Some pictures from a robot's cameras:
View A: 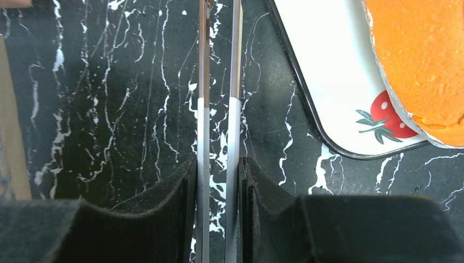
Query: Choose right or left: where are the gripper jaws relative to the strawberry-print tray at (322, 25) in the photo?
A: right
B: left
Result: B
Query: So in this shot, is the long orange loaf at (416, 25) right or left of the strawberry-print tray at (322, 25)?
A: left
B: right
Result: B
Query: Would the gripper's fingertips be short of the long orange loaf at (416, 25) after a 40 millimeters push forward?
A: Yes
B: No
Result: A
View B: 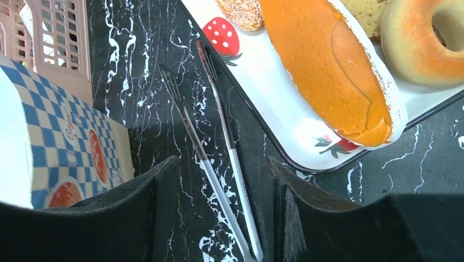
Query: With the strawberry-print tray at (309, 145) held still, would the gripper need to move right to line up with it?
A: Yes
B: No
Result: A
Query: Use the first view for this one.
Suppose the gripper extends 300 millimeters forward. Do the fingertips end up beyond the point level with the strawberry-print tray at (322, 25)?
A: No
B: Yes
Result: B
